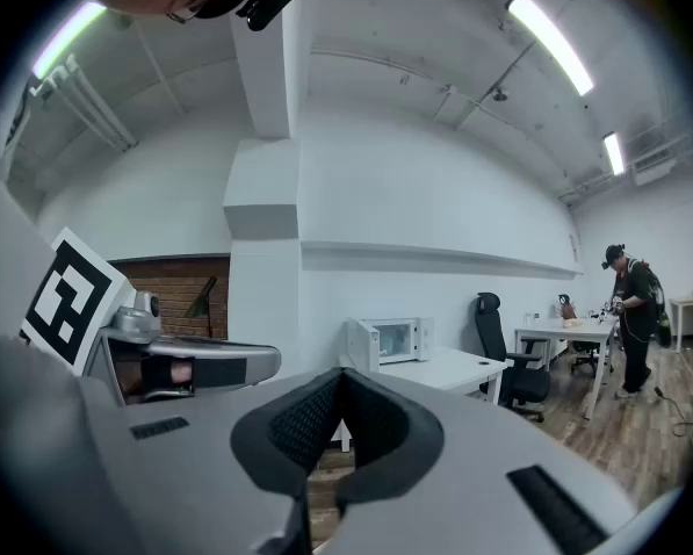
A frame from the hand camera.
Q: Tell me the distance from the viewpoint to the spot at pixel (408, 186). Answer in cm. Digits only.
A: 119.0
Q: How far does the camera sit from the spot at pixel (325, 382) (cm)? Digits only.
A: 9.2
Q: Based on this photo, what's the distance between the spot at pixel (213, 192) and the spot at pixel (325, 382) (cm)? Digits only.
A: 142.9
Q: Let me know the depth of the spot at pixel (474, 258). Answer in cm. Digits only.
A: 136.7
